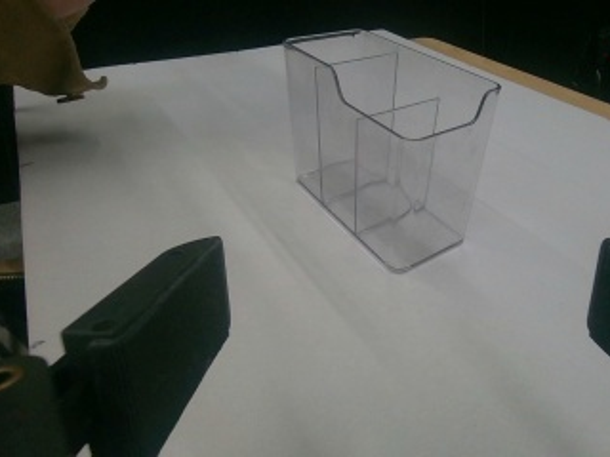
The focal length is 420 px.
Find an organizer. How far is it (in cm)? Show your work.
Position in the image: (355, 80)
Edge pixels: (351, 232), (398, 44)
Size in pixels = sqrt((398 - 351)**2 + (232 - 44)**2) = 194 px
Actual size ~ 12.2 cm
Depth = focal length * actual size / size in pixels = 420 * 12.2 / 194 = 26.4 cm
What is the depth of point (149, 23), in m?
0.643
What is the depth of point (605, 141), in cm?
39.2
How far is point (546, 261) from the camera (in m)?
0.259
